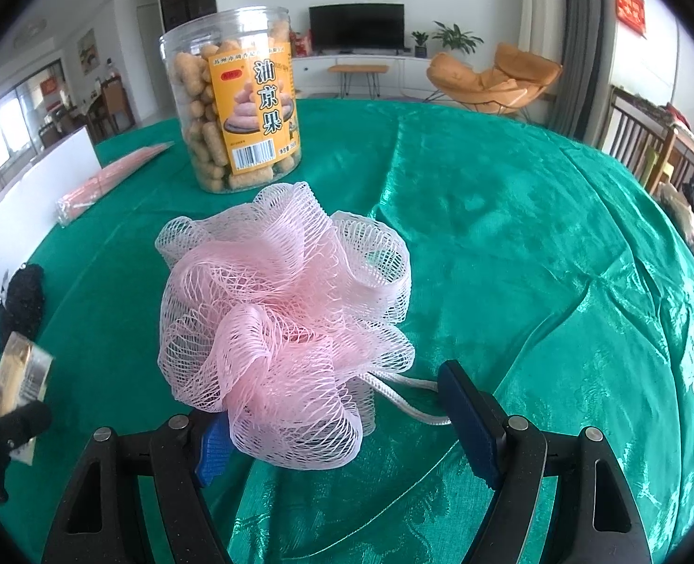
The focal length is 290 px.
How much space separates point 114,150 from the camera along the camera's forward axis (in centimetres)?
41.8

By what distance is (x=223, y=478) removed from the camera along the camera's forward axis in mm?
90

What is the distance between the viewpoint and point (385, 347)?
9.9cm

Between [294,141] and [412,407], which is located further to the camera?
[294,141]

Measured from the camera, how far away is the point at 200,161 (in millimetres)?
210

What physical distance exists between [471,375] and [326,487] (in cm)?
7.9

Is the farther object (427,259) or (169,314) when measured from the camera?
(427,259)

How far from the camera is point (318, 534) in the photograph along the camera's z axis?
0.252 ft

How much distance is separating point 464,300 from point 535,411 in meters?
0.070

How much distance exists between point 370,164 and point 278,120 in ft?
0.295

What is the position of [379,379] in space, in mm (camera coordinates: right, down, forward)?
(14, 41, 116)

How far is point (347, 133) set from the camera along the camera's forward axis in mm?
297

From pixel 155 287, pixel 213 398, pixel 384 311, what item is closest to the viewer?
pixel 213 398

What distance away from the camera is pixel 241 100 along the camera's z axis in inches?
6.66

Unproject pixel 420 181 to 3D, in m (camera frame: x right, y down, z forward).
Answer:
(0.061, -0.083, 0.222)

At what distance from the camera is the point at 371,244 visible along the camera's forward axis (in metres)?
0.105

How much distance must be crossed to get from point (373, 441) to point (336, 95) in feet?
9.272

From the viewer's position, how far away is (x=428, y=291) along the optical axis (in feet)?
0.491

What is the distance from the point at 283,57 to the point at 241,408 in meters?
0.234

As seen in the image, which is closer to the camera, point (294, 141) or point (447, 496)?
point (447, 496)

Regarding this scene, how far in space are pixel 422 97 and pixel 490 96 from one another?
3.781 ft

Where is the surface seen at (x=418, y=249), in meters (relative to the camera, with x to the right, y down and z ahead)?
(0.043, -0.020, 0.171)

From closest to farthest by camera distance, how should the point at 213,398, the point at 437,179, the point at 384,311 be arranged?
1. the point at 213,398
2. the point at 384,311
3. the point at 437,179
